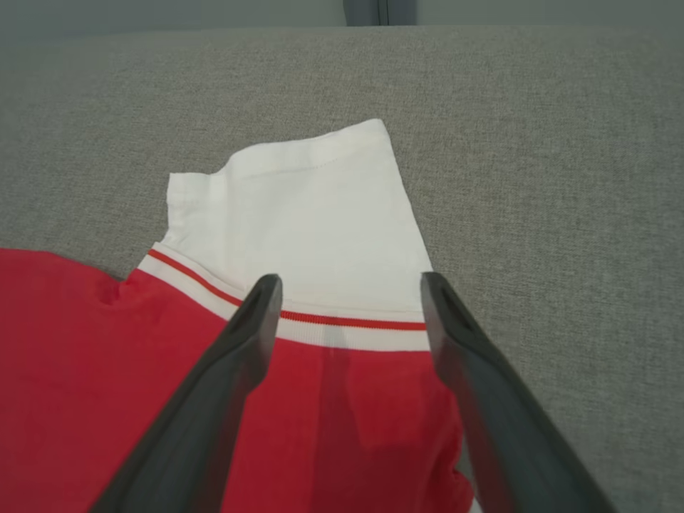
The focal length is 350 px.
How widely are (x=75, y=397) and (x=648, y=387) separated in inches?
9.99

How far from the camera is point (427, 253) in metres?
0.17

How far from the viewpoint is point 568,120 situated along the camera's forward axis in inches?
7.14

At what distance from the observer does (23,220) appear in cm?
21.4

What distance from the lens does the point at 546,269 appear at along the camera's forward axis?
0.16m

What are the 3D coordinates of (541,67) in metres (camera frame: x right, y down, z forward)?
(0.113, -0.107, 0.197)

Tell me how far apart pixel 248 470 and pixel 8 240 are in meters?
0.21

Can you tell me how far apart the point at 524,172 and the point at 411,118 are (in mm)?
66

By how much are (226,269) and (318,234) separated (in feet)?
0.16

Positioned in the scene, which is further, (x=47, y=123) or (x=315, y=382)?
(x=47, y=123)

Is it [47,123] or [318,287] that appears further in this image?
[47,123]

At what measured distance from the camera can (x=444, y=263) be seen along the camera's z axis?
0.16 m

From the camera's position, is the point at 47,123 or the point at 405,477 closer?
the point at 405,477

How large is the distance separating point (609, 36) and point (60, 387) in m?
0.35

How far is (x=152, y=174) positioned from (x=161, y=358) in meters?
0.11

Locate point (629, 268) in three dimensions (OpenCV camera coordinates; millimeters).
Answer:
(126, 5, 153)

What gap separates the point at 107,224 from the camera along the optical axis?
0.20 metres

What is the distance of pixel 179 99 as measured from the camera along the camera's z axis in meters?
0.23

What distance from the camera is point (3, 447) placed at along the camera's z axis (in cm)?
16.3

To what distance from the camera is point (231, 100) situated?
22.0 centimetres

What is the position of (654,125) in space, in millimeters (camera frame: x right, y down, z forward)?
(158, -67, 174)
